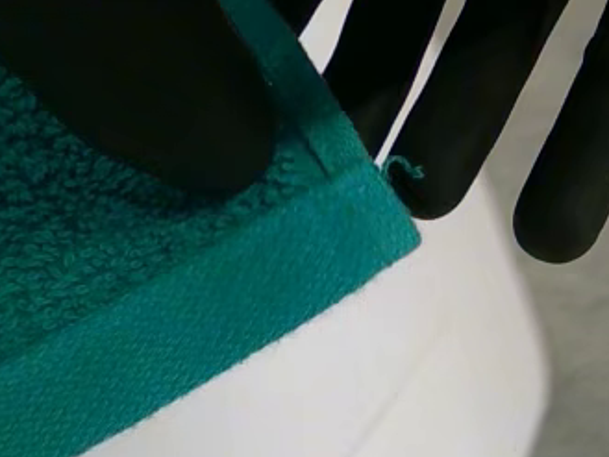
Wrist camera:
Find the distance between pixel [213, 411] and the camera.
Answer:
0.238 m
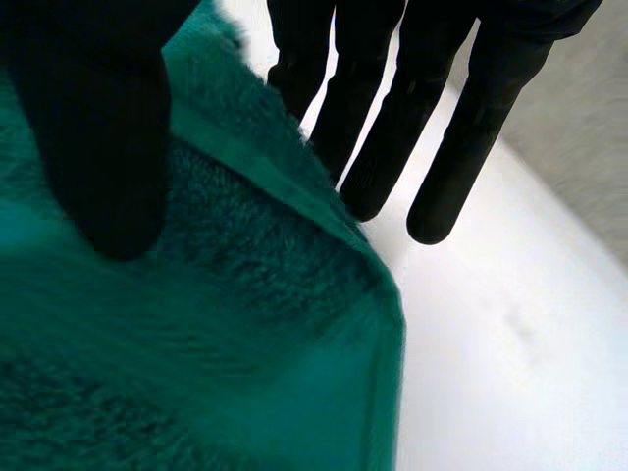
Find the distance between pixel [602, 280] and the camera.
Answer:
0.425 m
